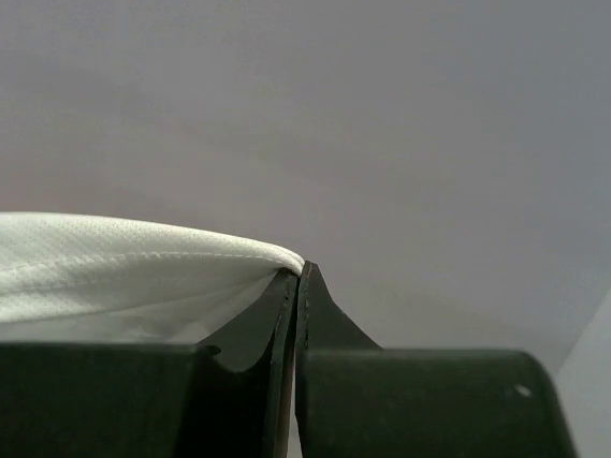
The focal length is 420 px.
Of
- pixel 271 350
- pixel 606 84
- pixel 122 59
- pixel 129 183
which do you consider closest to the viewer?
pixel 271 350

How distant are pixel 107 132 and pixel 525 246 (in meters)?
0.68

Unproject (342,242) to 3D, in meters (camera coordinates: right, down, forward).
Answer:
(0.059, 0.023, 0.677)

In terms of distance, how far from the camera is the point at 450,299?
2.216 ft

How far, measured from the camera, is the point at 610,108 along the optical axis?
0.52 m

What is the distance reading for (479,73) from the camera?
1.773ft

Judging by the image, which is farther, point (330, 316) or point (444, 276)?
point (444, 276)

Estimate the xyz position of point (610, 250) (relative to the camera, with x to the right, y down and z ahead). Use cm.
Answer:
(44.3, 3.1, 59.1)

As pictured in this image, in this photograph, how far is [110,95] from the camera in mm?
669

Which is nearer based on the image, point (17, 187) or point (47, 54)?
point (47, 54)

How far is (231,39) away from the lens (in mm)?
596

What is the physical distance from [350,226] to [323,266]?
85 mm

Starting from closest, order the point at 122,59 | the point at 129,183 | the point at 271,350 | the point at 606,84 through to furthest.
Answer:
1. the point at 271,350
2. the point at 606,84
3. the point at 122,59
4. the point at 129,183

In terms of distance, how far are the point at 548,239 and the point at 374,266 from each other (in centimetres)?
26.1

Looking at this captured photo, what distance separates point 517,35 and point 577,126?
0.470 feet

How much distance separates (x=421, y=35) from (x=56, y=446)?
1.969 feet

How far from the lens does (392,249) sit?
0.66 m

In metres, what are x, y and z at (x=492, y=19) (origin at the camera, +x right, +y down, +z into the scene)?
(0.235, -0.263, 0.515)

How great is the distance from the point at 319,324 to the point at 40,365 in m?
0.06

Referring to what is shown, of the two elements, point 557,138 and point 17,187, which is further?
point 17,187

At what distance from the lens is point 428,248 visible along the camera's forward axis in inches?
25.58

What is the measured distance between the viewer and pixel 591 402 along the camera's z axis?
0.58 metres

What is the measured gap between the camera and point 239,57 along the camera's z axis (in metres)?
0.60
